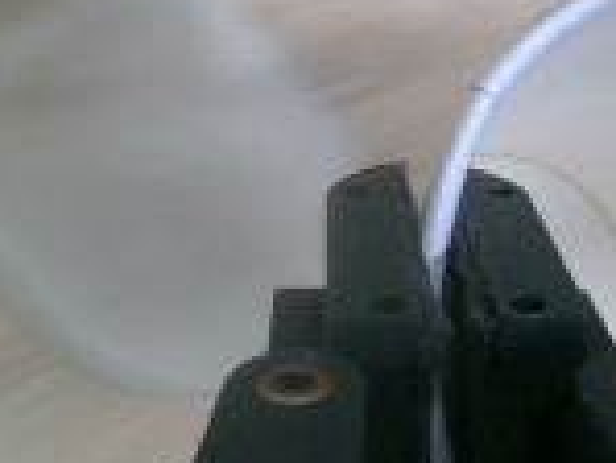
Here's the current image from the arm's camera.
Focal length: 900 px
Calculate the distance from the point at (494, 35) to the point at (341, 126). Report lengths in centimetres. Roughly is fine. 8
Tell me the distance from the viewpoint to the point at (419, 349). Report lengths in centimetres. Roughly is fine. 8
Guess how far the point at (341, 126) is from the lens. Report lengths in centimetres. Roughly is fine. 27
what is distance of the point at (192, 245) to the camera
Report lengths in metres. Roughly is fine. 0.23
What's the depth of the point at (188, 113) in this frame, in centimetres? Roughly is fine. 24
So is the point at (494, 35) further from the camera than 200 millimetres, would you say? yes
